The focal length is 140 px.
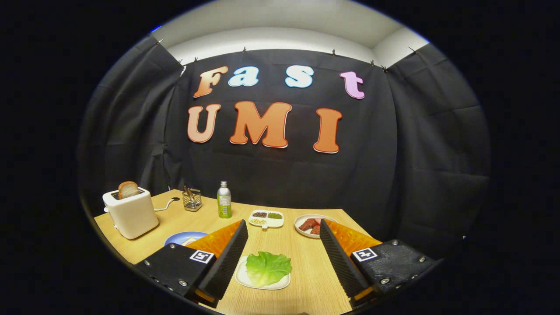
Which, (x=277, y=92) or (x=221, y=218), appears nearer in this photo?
(x=221, y=218)

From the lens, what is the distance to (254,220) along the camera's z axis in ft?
1.93

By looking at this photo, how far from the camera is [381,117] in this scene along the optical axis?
2.601ft

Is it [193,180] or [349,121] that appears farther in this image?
[193,180]

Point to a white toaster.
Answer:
(131, 211)

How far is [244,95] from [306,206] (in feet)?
3.07

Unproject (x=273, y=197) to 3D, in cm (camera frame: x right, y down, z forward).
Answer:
(-7.0, 24.7, 86.9)

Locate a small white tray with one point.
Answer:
(243, 278)

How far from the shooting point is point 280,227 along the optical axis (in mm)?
565

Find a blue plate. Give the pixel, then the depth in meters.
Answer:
(178, 238), 0.304 meters

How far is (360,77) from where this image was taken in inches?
31.54

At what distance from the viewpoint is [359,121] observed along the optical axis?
0.82 meters

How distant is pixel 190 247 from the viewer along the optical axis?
2.77 inches

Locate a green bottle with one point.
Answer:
(224,200)

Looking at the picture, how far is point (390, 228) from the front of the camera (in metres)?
0.71

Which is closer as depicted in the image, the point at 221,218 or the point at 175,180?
the point at 221,218

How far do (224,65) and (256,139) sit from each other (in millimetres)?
836

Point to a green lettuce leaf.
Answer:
(267, 267)

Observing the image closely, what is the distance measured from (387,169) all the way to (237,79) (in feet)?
4.20

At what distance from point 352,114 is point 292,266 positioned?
3.180ft

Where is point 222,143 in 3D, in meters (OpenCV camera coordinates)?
(-0.404, -0.145, 0.876)

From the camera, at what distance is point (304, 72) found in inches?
32.37
